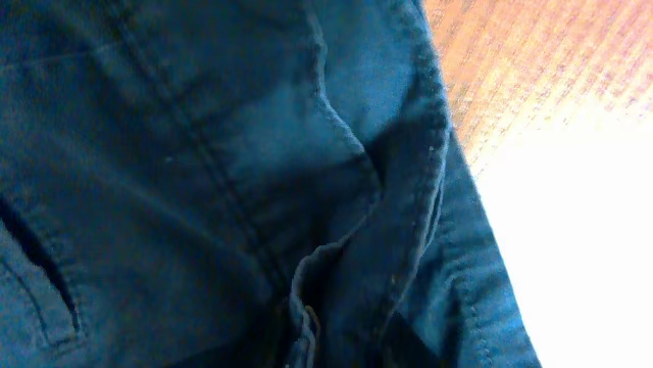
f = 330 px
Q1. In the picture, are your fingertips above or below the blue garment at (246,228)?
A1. Below.

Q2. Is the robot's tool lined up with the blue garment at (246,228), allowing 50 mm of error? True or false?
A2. True.

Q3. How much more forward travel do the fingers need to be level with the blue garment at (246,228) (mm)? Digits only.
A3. 13

